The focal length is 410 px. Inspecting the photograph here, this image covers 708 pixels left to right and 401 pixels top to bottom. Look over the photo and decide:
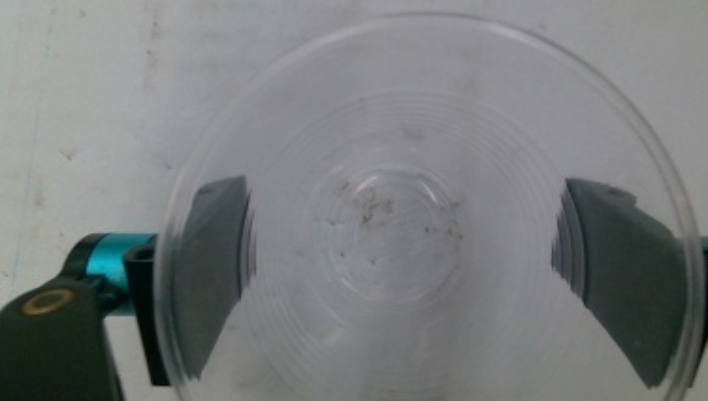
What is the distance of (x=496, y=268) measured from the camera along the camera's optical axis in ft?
0.471

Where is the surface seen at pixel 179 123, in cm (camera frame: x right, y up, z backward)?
(-6.3, 2.8, -15.0)

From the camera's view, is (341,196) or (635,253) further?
(341,196)

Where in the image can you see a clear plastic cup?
[411, 91]

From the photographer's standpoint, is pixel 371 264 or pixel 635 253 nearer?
pixel 635 253

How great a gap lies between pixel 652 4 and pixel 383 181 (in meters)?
0.119

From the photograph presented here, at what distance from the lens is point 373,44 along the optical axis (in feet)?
0.486

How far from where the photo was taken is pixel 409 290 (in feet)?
0.474

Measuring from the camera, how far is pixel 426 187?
146mm

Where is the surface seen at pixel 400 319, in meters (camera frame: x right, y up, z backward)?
(0.016, -0.042, -0.144)

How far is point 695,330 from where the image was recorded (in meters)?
0.067

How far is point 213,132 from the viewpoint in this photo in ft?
0.490

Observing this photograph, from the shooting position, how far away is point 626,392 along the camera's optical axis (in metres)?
0.140

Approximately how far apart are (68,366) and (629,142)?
6.37 inches

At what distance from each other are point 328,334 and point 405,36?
111 millimetres

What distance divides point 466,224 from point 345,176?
46mm

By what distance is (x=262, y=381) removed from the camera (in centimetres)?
14.6
